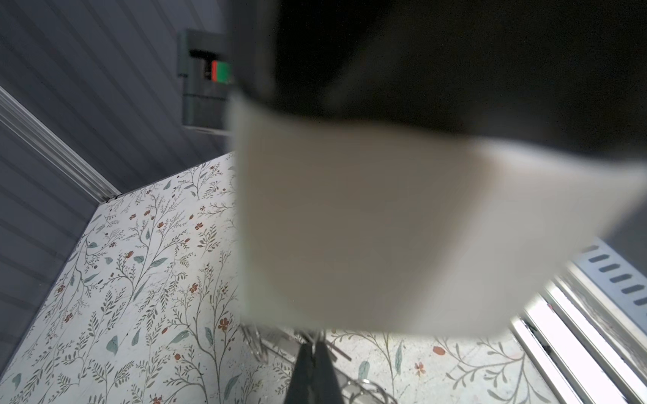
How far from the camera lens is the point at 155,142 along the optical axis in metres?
0.651

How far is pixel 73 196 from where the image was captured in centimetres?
62.2

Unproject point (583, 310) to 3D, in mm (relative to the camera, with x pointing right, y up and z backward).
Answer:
(245, -96, -250)

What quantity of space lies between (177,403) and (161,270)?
0.213 meters

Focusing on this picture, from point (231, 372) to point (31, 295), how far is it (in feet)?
1.659

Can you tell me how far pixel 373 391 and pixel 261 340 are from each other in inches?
5.53

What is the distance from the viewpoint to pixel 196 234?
0.467 metres

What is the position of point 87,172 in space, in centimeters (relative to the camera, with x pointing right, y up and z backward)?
(-62.5, 7.4, -65.0)

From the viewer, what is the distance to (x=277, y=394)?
0.877ft

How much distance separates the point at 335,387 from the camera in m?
0.070

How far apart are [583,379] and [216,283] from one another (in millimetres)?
415

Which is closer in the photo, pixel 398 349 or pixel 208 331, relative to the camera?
pixel 398 349

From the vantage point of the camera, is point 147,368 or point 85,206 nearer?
point 147,368

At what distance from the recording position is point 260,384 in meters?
0.278

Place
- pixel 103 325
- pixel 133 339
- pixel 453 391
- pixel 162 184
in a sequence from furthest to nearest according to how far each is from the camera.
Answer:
pixel 162 184 → pixel 103 325 → pixel 133 339 → pixel 453 391

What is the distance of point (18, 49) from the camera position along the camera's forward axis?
1.571 ft

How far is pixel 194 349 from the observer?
32.4 cm

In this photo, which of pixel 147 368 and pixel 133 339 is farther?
pixel 133 339

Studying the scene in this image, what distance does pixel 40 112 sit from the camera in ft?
1.817

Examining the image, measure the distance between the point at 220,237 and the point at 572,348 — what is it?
0.459 meters

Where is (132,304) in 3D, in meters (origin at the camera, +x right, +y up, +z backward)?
(-0.315, -0.157, -0.401)

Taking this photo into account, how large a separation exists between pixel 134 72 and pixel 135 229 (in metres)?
0.319

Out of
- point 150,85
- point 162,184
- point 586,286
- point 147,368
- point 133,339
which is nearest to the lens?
point 586,286
